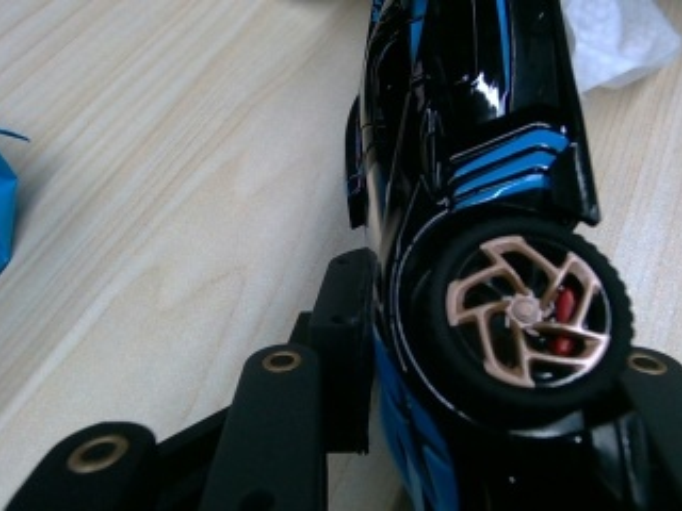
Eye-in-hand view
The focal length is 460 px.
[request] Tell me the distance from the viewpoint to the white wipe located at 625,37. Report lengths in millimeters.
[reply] 145 millimeters
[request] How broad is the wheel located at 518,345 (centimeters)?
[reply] 2.9 centimeters
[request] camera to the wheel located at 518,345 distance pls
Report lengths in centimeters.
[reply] 6.6 centimeters
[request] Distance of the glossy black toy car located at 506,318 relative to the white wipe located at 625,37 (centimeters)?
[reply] 12.3 centimeters
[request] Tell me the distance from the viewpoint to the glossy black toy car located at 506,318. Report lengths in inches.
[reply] 2.7 inches
